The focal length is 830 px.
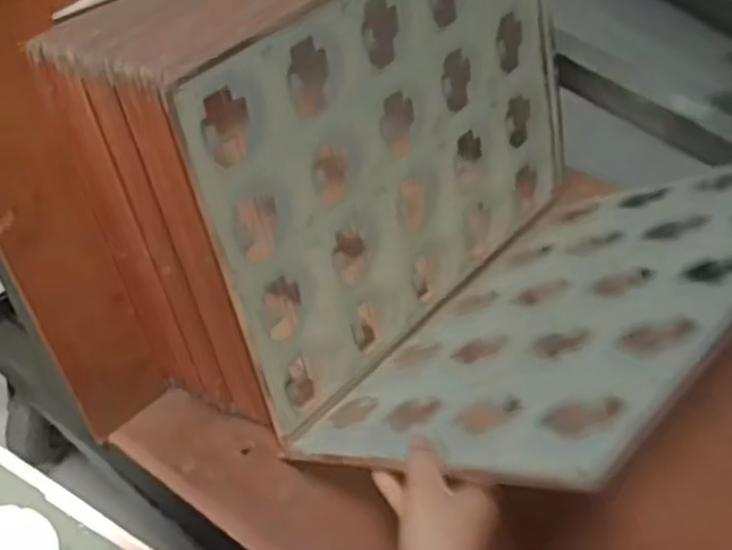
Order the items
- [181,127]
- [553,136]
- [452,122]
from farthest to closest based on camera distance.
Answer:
1. [553,136]
2. [452,122]
3. [181,127]

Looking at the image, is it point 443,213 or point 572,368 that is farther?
point 443,213

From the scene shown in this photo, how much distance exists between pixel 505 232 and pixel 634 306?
287mm

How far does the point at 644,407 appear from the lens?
47.5cm

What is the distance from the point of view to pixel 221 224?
595mm

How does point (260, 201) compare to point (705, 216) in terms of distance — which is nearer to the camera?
point (260, 201)

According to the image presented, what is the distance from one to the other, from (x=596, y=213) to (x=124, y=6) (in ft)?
1.618

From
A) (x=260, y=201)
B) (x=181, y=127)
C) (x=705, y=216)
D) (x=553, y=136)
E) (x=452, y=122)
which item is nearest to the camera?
(x=181, y=127)

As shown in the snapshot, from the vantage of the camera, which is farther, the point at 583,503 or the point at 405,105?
the point at 405,105

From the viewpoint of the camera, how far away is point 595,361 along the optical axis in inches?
22.07

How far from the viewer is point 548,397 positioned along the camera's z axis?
553mm

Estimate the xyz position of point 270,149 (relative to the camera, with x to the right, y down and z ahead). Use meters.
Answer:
(-0.072, -0.092, 0.613)

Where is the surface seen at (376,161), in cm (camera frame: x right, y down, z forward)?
(0.6, -9.6, 71.5)

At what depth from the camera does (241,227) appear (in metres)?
0.609

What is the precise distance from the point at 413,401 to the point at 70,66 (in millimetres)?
355

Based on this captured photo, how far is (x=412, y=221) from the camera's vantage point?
30.31 inches

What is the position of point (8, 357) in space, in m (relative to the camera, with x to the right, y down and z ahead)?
(-0.363, 0.083, 0.799)

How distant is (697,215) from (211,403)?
0.438 m

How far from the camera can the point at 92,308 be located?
2.186ft

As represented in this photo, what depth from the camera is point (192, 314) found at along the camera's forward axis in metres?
0.668

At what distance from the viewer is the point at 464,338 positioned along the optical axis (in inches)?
28.34

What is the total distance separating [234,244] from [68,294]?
0.154 m

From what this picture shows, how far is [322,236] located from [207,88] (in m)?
0.173
